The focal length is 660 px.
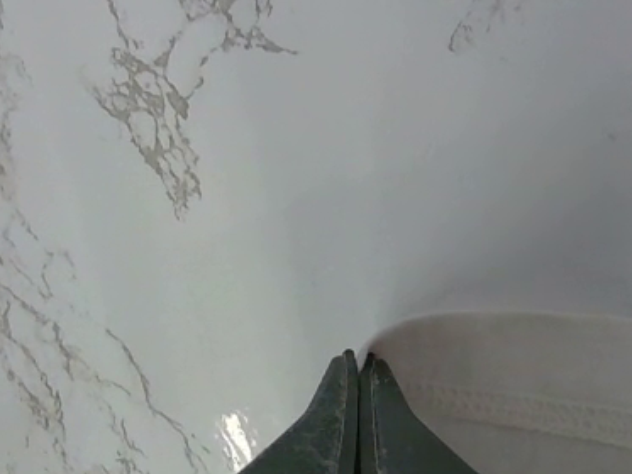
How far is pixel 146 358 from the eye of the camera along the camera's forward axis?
20.1 cm

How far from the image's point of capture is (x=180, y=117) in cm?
19.0

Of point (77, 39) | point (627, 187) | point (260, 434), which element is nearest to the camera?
point (627, 187)

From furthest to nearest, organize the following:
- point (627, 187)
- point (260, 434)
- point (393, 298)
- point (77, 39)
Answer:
point (77, 39)
point (260, 434)
point (393, 298)
point (627, 187)

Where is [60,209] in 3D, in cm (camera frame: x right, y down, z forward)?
(-7.9, -0.8, 21.4)

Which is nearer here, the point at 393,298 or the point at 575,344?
the point at 575,344

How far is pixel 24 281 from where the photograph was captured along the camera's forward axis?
0.22m

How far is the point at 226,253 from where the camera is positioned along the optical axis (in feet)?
0.61

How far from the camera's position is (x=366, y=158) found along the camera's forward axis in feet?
0.54

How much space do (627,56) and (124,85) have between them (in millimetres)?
136

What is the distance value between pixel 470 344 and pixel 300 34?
88 mm

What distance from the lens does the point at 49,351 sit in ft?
0.72

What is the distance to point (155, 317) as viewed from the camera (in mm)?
198

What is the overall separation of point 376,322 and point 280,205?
0.04m

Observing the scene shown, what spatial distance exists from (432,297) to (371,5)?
71mm

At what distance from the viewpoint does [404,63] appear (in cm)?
15.8

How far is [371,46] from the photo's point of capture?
16.1 centimetres

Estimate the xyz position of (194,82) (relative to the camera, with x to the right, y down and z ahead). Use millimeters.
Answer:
(-33, -42, 187)

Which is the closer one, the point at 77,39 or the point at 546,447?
the point at 546,447

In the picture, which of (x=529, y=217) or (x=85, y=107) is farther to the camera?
(x=85, y=107)

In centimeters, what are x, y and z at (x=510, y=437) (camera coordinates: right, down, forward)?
(4.4, 4.6, 14.5)

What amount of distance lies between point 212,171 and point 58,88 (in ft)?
0.21
